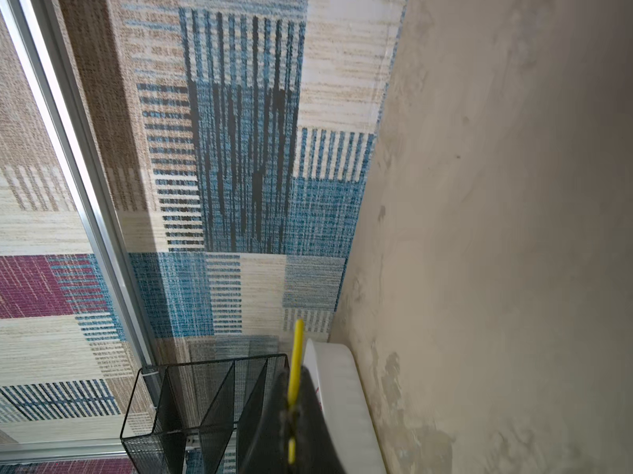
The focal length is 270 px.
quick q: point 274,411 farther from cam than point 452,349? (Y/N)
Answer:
N.
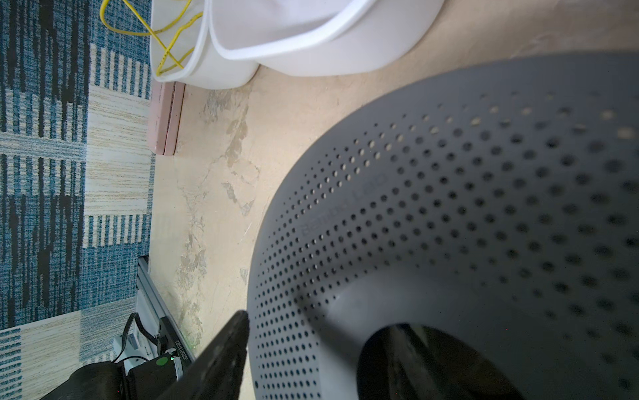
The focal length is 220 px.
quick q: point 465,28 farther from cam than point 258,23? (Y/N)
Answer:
N.
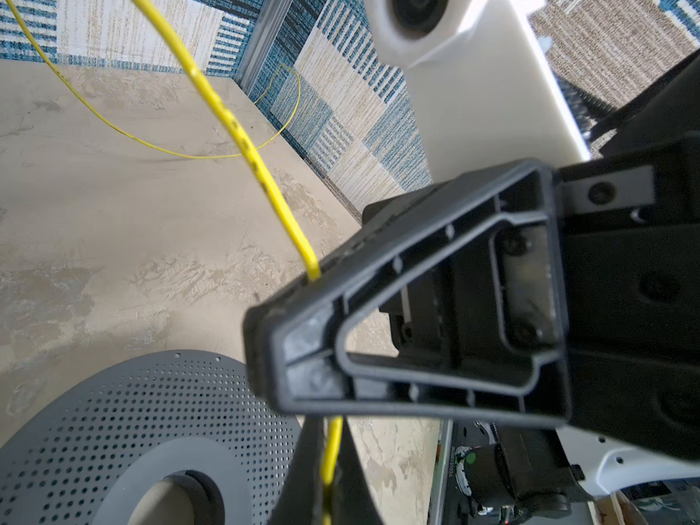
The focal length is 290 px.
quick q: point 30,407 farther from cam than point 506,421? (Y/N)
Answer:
Y.
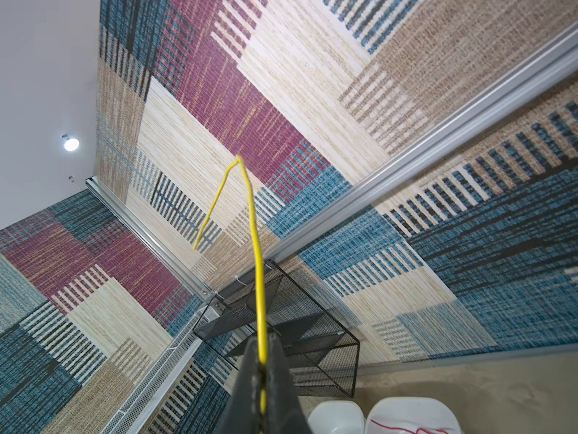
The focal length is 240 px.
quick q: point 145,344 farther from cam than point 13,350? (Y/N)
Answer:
Y.
